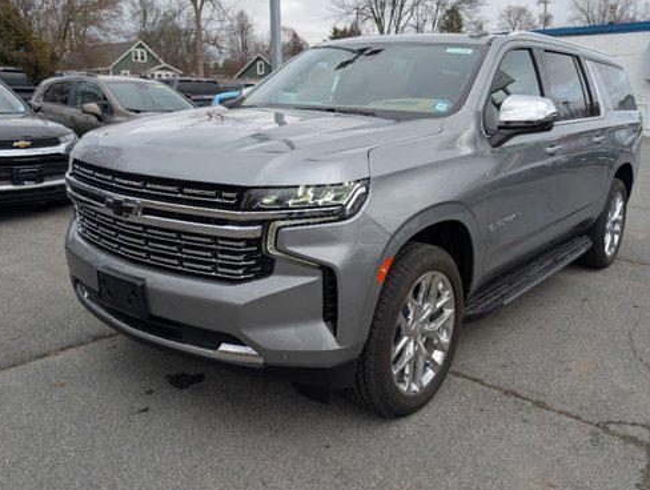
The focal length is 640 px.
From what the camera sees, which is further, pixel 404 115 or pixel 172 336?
pixel 404 115

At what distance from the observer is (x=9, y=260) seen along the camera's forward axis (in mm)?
5822

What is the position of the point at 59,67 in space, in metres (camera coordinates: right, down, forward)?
(-17.00, -11.39, 41.14)

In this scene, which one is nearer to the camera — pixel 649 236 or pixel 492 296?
pixel 492 296

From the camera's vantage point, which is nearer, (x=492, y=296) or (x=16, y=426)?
(x=16, y=426)

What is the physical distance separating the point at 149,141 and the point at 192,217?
51 cm

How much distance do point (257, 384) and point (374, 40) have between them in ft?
7.98

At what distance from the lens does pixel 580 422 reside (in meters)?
3.17

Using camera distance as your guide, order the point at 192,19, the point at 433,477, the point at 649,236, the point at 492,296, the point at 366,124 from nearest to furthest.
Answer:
the point at 433,477 → the point at 366,124 → the point at 492,296 → the point at 649,236 → the point at 192,19

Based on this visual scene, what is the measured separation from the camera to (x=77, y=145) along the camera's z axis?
338cm

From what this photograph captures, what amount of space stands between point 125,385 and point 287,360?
1.26 meters

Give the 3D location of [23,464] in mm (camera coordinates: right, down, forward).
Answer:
(-1292, 938, 2785)

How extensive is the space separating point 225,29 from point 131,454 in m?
39.5

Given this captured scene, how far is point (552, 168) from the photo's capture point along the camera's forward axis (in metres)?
4.23

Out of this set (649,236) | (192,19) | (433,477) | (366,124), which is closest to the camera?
(433,477)

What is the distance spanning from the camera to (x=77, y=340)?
4.05 metres

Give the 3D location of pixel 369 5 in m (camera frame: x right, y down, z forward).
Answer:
(3.75, -20.06, 53.64)

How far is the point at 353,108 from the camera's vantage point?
146 inches

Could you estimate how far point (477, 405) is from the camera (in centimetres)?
333

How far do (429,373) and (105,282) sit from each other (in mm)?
1652

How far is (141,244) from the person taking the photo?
291 cm

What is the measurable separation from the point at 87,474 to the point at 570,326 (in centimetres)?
323

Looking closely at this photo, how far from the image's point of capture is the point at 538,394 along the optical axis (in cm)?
345
